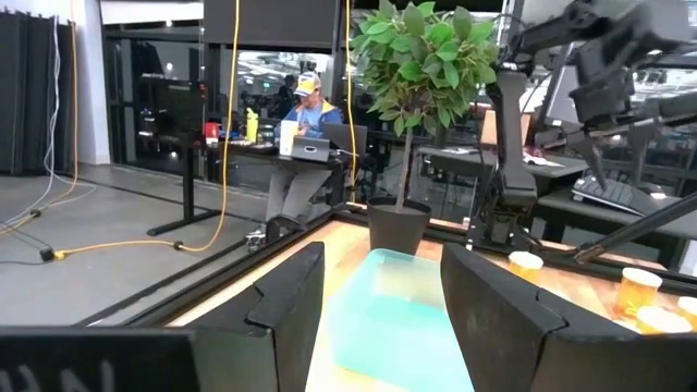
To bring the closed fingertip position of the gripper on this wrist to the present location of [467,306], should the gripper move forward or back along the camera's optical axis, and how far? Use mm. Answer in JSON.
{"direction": "back", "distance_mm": 25}

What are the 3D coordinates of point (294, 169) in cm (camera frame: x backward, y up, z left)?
(-245.6, 21.0, 39.7)

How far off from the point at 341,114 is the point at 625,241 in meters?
2.263

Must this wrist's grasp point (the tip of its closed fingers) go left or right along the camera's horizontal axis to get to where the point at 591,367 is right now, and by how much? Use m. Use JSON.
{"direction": "right", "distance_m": 0.022}

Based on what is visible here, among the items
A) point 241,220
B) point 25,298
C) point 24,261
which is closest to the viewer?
point 25,298

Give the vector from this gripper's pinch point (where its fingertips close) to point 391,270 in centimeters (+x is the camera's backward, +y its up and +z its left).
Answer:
(-38.5, -8.0, -4.6)

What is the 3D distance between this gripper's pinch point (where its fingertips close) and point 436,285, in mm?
397

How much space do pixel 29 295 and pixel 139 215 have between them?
1.398m

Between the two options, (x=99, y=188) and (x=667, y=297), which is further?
(x=99, y=188)

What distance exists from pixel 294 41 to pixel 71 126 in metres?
3.167

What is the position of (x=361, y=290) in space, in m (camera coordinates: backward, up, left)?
(-0.433, -0.111, -0.011)

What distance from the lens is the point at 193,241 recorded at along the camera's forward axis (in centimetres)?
274.2

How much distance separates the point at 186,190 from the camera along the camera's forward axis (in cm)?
301.7

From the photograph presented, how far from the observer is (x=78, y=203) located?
3357 mm

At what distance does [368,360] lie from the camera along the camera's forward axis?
0.345 m

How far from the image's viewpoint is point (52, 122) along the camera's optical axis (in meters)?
4.017

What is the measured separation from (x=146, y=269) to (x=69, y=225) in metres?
1.121

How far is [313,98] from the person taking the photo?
8.244 feet

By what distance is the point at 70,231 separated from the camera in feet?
8.893

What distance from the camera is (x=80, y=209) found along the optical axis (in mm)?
3167

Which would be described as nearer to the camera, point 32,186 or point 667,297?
point 667,297

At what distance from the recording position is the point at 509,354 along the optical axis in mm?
67

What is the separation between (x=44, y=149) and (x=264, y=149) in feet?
11.534

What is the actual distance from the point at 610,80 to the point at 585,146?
9.0 centimetres

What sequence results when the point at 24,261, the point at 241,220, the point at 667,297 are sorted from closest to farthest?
the point at 667,297, the point at 24,261, the point at 241,220

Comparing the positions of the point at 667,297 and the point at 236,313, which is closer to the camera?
the point at 236,313

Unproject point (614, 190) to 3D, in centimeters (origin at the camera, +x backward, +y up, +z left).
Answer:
(-104.7, 2.9, -78.9)
